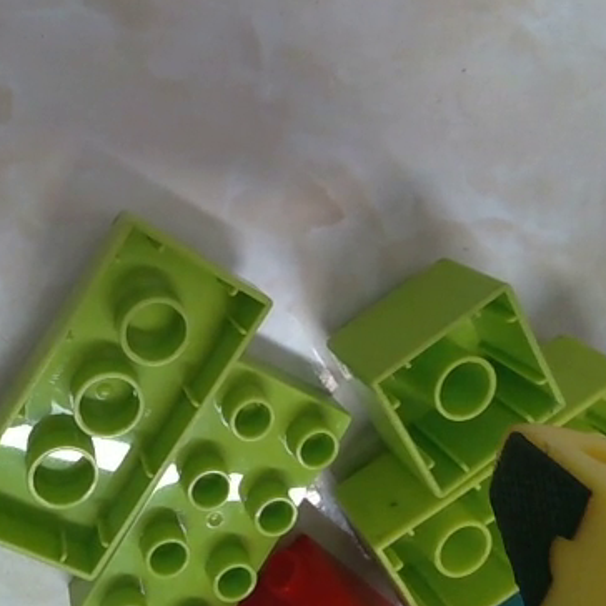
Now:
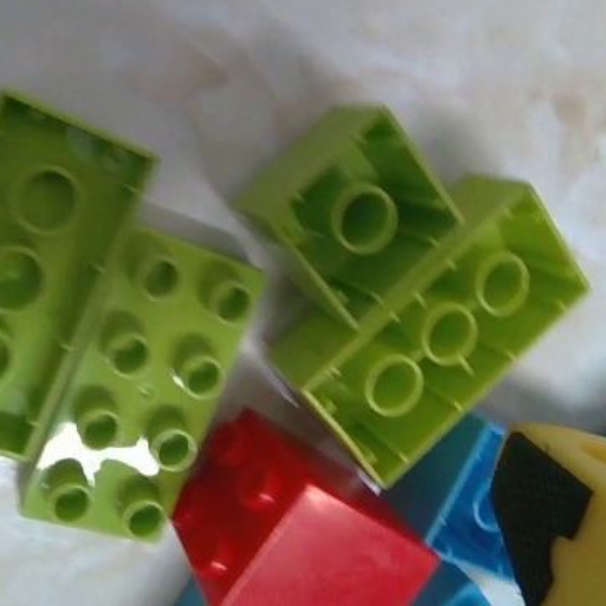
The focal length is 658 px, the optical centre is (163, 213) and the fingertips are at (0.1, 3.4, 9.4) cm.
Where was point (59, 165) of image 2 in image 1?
[174, 300]
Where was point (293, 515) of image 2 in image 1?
out of view
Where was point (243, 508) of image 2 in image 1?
out of view
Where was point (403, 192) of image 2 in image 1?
[504, 360]
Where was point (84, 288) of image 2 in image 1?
[174, 415]
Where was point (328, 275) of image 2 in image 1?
[411, 425]
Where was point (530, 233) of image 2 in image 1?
out of view
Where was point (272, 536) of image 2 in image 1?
out of view
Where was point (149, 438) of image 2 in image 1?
[211, 566]
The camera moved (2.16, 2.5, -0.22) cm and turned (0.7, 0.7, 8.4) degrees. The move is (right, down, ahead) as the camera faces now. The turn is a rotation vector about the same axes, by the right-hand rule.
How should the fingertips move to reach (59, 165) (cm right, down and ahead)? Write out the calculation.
Match in image 1: (174, 300)
Lens distortion: small
Without the rotation = (174, 300) rotated by (-0.7, -0.7, -8.4) degrees = (179, 306)
Disparity in y = 306 − 165 = 141 px
Pixels from centre = 306 − 213 = 93 px
Depth = (focal length × move down − pixels from centre × move ahead) ÷ disparity = (658 × 2.5 − 93 × (-0.22)) ÷ 141 = (1645 − (-20.46)) ÷ 141 = 1665.46 ÷ 141 = 11.8 cm
Right of the camera = (x − centre x) × depth ÷ focal length = (59 − 163) × 11.8 ÷ 658 = -1.9 cm
Down from the camera = (y − centre y) × depth ÷ focal length = (165 − 213) × 11.8 ÷ 658 = -0.9 cm
From the fingertips = (right, down, depth) − fingertips = (-1.9, -0.9, 11.8) − (0.1, 3.4, 9.4) = (-2.0, -4.3, 2.4) cm
Between the fingers? no
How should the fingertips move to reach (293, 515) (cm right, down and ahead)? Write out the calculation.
Match in image 1: out of view, so can't triangulate
Depth by eye ≈ 12.1 cm
Right of the camera = (x − centre x) × depth ÷ focal length = (293 − 163) × 12.1 ÷ 658 = 2.4 cm
Down from the camera = (y − centre y) × depth ÷ focal length = (515 − 213) × 12.1 ÷ 658 = 5.6 cm
From the fingertips = (right, down, depth) − fingertips = (2.4, 5.6, 12.1) − (0.1, 3.4, 9.4) = (2.3, 2.2, 2.7) cm
Between the fingers? no
